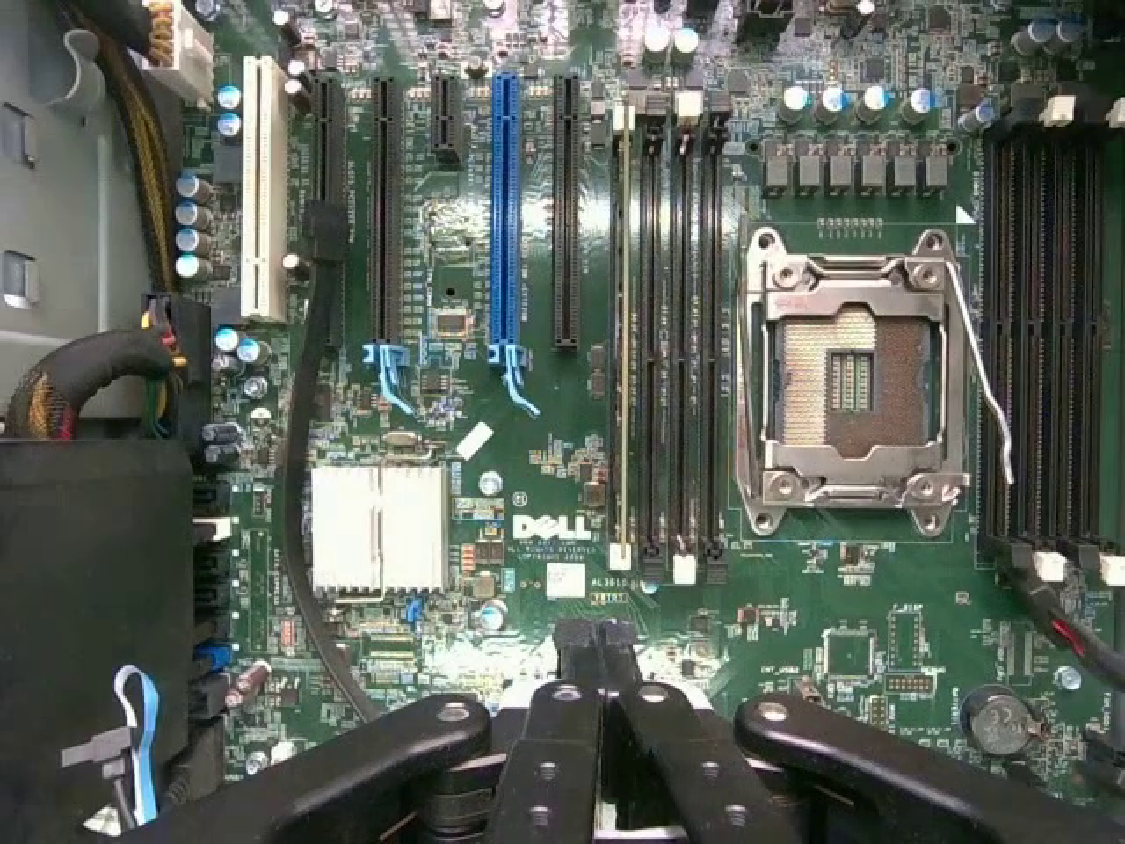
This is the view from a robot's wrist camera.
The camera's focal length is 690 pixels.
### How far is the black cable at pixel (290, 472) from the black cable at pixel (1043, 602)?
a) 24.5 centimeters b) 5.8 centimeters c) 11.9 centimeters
a) 24.5 centimeters

